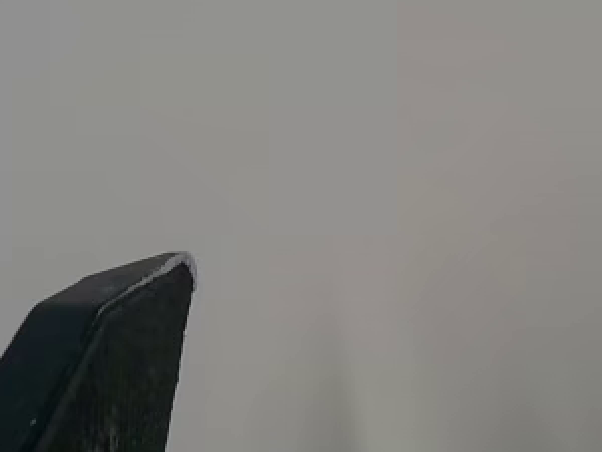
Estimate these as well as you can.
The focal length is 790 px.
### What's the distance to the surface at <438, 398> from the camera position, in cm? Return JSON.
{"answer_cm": 15.7}

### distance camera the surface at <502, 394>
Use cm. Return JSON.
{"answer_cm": 15.4}

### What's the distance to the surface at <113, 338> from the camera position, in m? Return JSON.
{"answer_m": 0.076}

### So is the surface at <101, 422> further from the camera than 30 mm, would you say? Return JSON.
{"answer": true}

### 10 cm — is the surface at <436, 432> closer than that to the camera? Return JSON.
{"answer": false}

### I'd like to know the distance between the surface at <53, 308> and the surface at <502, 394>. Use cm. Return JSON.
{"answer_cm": 10.3}

